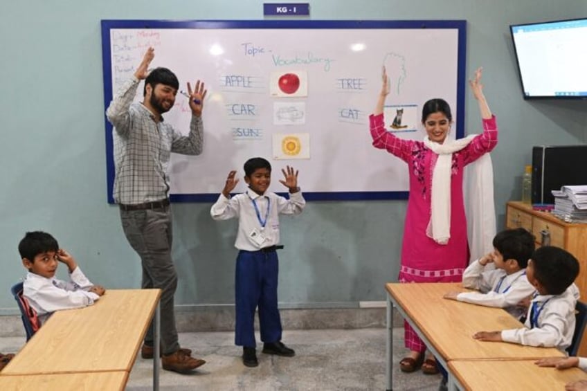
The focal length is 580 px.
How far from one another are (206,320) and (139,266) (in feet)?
1.94

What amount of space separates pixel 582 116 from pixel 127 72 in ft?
10.1

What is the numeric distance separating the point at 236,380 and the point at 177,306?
2.99 ft

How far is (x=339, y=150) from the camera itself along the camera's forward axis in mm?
3930

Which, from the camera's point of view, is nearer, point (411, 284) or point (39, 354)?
point (39, 354)

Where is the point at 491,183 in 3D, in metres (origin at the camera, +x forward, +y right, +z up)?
(3.42, 1.16, 0.07)

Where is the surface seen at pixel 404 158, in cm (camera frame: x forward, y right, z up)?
(339, 65, 21)

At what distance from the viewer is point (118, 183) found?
3.27 meters

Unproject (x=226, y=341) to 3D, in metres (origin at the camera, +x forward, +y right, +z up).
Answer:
(3.86, -0.44, -0.97)

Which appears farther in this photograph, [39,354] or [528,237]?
[528,237]

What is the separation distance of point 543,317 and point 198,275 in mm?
2423

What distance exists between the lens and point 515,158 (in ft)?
13.2

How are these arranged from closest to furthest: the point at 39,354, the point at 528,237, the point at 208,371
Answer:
the point at 39,354 < the point at 528,237 < the point at 208,371

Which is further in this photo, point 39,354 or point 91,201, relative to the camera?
point 91,201

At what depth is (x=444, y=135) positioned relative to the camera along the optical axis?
3252mm

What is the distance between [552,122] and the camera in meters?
4.01

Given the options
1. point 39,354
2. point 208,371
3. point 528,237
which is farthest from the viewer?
point 208,371

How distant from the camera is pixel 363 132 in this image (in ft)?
12.8

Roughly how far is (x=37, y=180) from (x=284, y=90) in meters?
1.74

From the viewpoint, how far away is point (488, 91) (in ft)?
13.0

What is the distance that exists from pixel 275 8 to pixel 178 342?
221 cm

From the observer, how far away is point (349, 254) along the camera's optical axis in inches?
159

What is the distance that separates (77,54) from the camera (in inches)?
148
